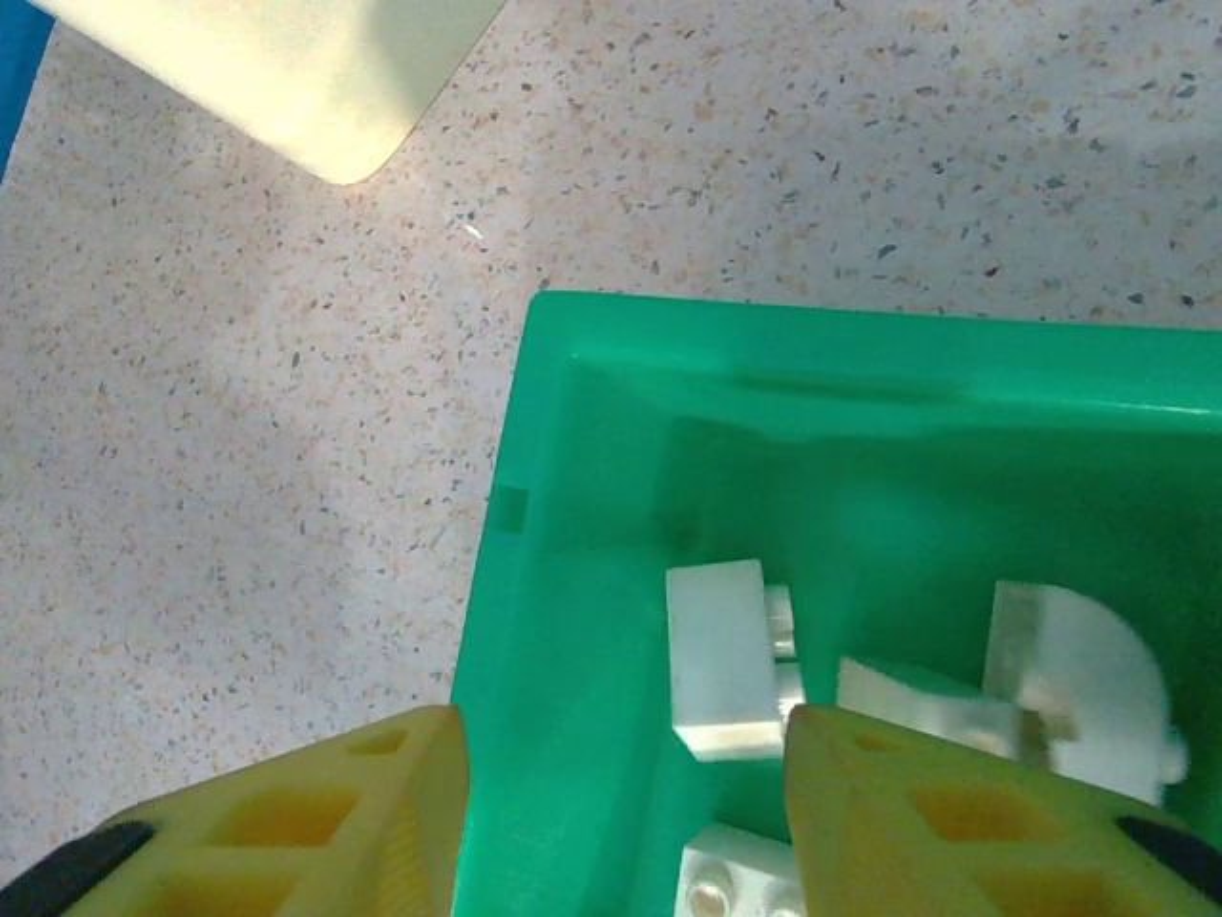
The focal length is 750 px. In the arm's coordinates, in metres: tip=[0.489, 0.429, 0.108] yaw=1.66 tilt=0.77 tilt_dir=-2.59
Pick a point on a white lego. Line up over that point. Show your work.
White lego: at (1066, 658)
Where the gripper would land: (720, 710)
Offset right in the picture ~ 0.057 m
Offset up in the picture ~ 0.009 m
Picture right, in the arm's axes = (cos(yaw), sin(yaw)) = (cos(1.66), sin(1.66)) = (-0.089, 0.996)
Picture up, in the arm's axes = (-sin(yaw), cos(yaw)) = (-0.996, -0.089)
Move = offset right * picture right + offset up * picture up = 0.057 * (-0.089, 0.996) + 0.009 * (-0.996, -0.089) = (-0.014, 0.056) m
New position = tip + move = (0.489, 0.429) + (-0.014, 0.056) = (0.475, 0.485) m
Length of the move = sqrt((-0.014)**2 + 0.056**2) = 0.058 m
Lined up already (within 0.02 m)? 0.058 >= 0.02, so no
